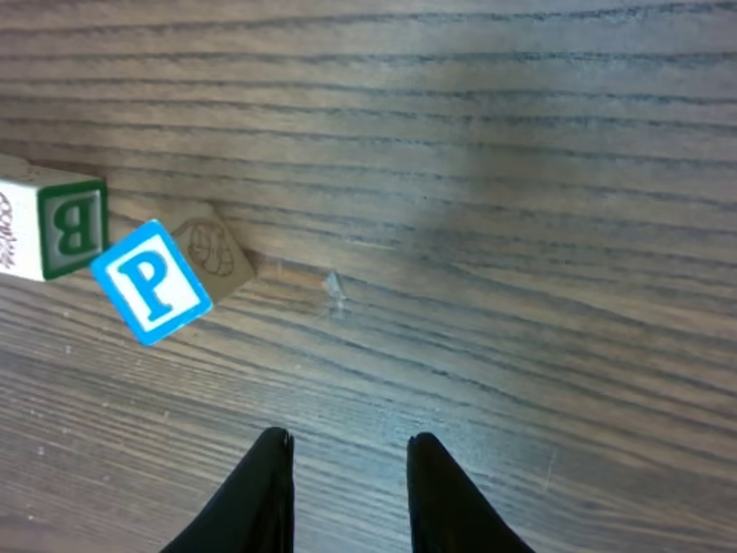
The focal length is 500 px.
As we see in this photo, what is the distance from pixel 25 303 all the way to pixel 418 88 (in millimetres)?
172

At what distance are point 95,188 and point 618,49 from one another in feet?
0.535

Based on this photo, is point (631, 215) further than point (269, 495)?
Yes

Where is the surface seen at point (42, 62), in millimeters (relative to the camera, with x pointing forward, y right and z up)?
(163, -108, 71)

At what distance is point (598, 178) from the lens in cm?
13.7

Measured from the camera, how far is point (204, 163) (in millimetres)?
161

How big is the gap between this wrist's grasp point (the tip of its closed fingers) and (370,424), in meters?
0.083

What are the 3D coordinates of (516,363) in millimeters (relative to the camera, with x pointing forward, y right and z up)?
(158, 47, -27)

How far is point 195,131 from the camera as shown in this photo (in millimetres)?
158

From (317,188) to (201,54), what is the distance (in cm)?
5.3

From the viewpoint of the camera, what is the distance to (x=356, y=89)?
14.4cm

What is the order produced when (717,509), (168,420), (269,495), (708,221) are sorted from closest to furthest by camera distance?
(269,495) < (708,221) < (717,509) < (168,420)

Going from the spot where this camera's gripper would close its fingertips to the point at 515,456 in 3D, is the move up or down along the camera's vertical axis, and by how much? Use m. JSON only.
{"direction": "down", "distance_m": 0.026}

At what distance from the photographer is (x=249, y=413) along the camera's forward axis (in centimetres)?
18.7

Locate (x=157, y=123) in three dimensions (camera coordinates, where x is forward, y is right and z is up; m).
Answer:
(0.160, -0.068, 0.050)

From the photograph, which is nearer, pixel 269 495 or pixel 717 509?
pixel 269 495

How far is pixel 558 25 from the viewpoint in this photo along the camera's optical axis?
12.8 centimetres

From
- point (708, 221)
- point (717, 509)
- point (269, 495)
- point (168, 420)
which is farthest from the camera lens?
point (168, 420)

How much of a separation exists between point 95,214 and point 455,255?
12.1 cm

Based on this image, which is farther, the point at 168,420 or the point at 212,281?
the point at 168,420

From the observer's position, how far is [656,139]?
13.1 cm

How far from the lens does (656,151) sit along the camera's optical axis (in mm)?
132

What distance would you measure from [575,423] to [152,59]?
6.94 inches

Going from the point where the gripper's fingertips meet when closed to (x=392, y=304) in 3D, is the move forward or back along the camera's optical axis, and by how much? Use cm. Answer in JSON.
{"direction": "forward", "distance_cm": 6.6}

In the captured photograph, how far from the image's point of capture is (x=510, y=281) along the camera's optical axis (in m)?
0.150

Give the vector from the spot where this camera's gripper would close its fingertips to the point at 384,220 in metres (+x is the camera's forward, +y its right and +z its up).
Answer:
(0.058, 0.006, 0.052)

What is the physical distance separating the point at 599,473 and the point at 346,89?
146 mm
